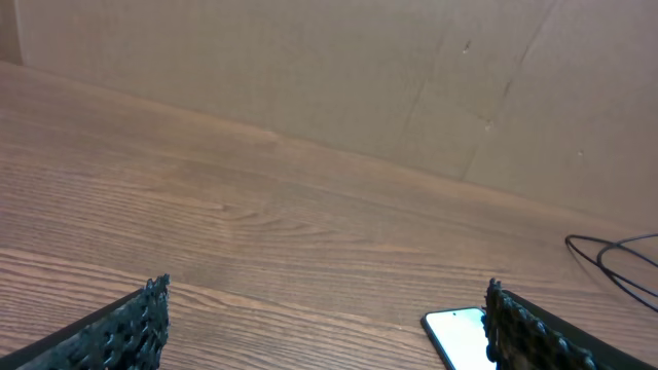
**To get the tool pointing straight at the phone at pixel (453, 327), which way do I go and by how much?**
Right: 11.9 centimetres / down: 19.0 centimetres.

**Along the approach direction, how far must the gripper still advance to reach the phone at pixel (453, 327)?**
15.6 centimetres.

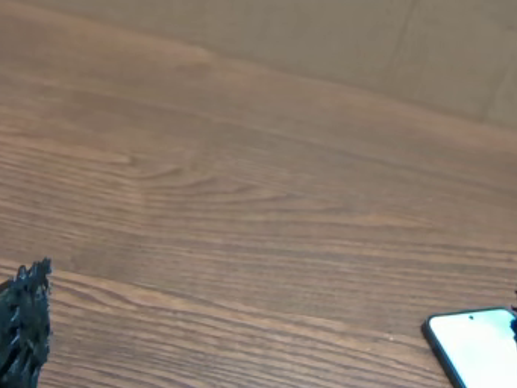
**To get the tool pointing straight at the bright phone at pixel (470, 337), which way do I go and by how much?**
Right: 11.9 centimetres / down: 19.0 centimetres.

**Along the approach direction, how far must the gripper still advance to reach the bright phone at pixel (470, 337)?**
15.6 centimetres.

